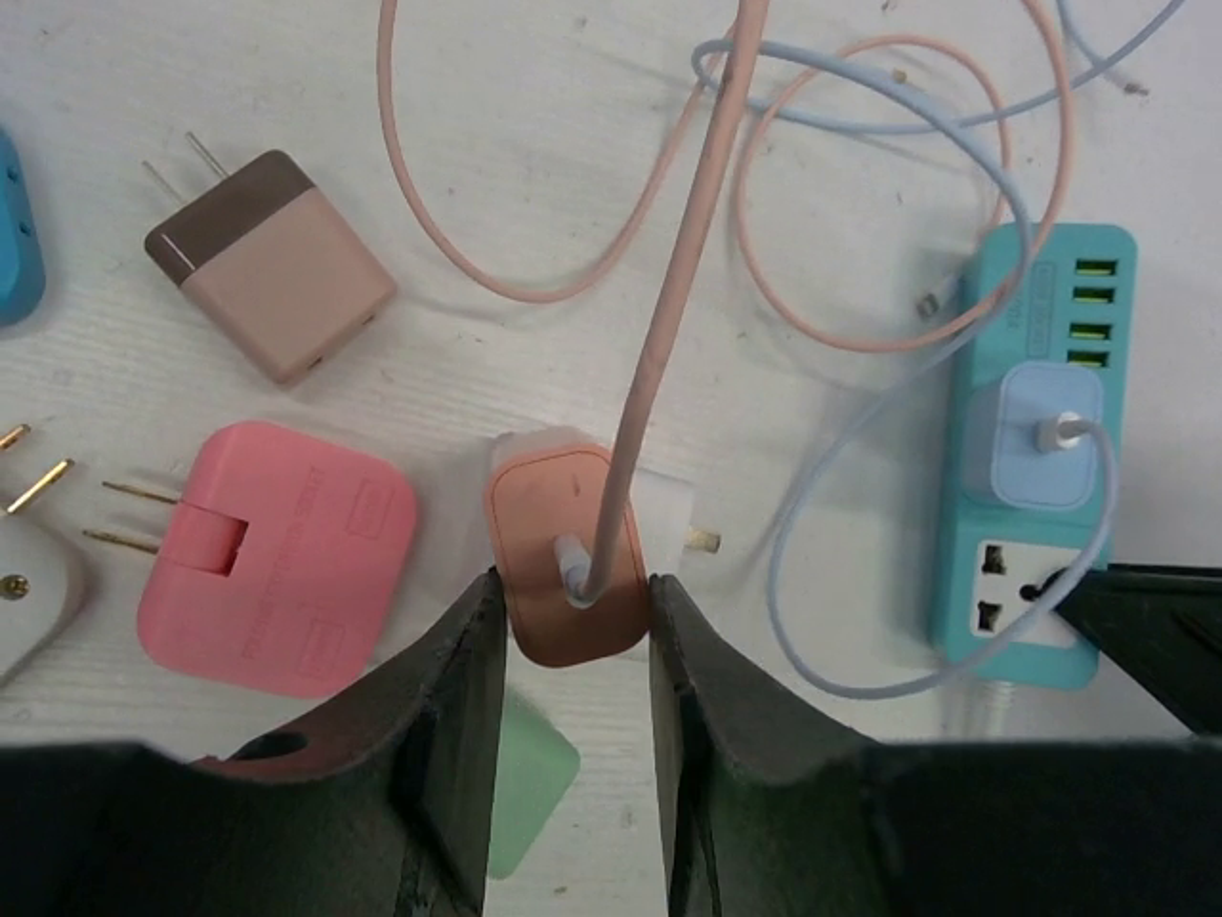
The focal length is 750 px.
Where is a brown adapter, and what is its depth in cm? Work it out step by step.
Pixel: (270, 258)
Edge pixels: (192, 301), (316, 187)
Span in the image = √((316 − 192)² + (301 − 187)²) = 168 px
Physical span ≈ 4.0 cm
Depth = focal length × physical span / span in the image = 750 × 4.0 / 168 = 17.9 cm
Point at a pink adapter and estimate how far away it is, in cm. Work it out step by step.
Pixel: (277, 554)
Edge pixels: (205, 678), (283, 428)
Span in the image = √((283 − 205)² + (678 − 428)²) = 262 px
Physical span ≈ 6.4 cm
Depth = focal length × physical span / span in the image = 750 × 6.4 / 262 = 18.3 cm
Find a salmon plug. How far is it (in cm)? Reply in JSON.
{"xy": [556, 518], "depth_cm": 13.6}
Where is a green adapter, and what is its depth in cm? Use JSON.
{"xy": [526, 780], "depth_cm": 19.9}
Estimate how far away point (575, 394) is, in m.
0.232
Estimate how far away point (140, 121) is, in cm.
18.9
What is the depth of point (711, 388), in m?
0.250
